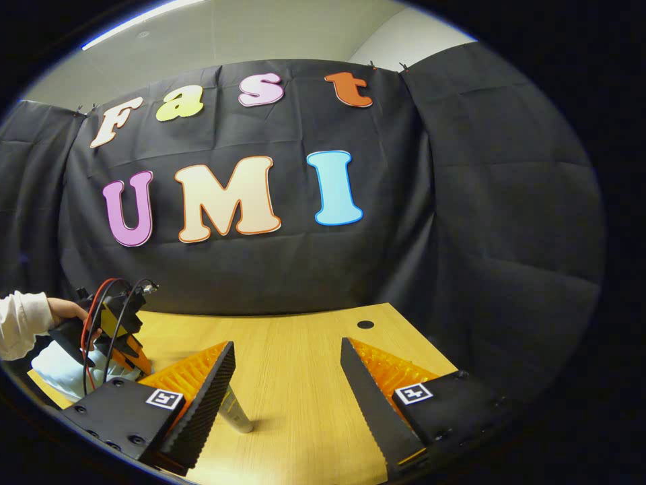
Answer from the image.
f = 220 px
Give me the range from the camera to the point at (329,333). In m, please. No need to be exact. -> ~0.63 metres
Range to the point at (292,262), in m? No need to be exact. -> ~0.73 metres
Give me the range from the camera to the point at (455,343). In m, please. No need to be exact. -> ~0.69 metres
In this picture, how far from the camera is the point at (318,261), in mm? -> ~748 millimetres
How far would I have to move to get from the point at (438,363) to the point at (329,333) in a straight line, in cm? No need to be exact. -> ~36 centimetres
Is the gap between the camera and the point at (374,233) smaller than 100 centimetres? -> yes
